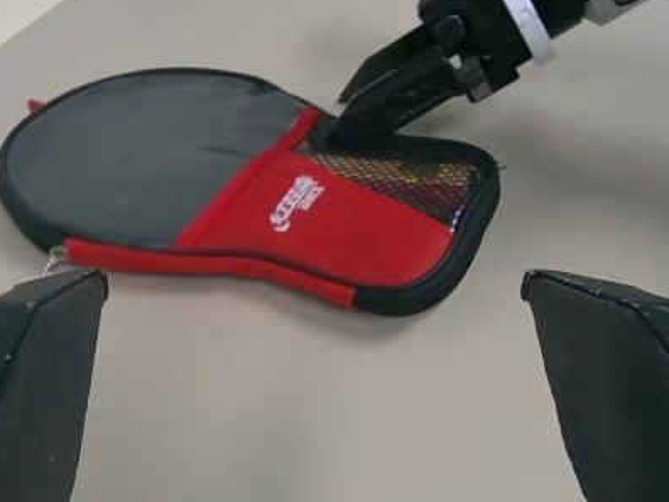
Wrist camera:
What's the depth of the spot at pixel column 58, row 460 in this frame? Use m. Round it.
0.08 m.
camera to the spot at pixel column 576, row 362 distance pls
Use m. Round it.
0.09 m.
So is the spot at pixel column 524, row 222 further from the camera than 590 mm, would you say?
No.
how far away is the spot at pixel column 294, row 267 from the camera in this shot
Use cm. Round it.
30 cm.
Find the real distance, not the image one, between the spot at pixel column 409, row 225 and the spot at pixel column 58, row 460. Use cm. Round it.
26 cm.
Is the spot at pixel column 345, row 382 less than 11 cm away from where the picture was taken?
No.
